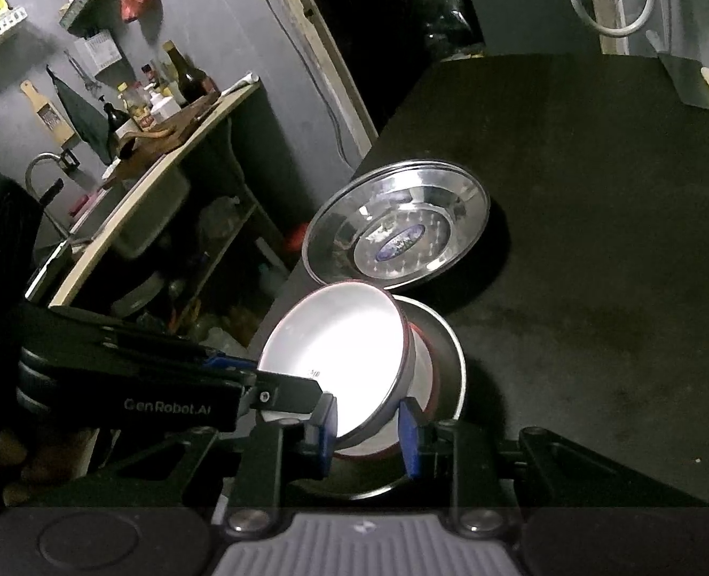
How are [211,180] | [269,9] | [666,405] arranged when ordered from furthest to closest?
[211,180], [269,9], [666,405]

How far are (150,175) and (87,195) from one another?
0.47 meters

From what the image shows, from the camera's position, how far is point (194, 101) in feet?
3.54

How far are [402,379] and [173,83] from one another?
1314mm

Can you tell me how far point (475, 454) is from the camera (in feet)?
0.24

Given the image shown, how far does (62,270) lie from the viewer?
0.70 m

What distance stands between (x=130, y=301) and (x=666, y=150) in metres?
1.16

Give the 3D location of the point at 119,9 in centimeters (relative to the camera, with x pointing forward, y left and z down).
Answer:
(88.9, 78.3, -93.1)

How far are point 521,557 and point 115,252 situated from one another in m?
1.07

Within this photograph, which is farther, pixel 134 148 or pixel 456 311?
pixel 134 148

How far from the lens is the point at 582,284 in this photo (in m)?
0.25

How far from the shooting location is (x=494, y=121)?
0.42 metres

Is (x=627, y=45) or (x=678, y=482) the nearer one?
(x=678, y=482)

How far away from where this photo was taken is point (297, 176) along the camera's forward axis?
1.31m

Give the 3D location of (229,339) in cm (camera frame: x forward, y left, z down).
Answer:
(114.9, 37.9, 15.4)

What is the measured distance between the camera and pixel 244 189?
4.174ft

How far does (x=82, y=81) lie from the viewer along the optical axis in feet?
3.28

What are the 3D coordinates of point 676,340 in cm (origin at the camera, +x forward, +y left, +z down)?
(19.1, -20.9, 3.1)

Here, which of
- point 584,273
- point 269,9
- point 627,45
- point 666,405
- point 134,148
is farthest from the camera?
point 134,148

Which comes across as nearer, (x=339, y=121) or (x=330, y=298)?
(x=330, y=298)

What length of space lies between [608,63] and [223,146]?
3.432 ft

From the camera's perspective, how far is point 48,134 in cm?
92.8

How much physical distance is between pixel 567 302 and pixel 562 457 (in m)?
0.20
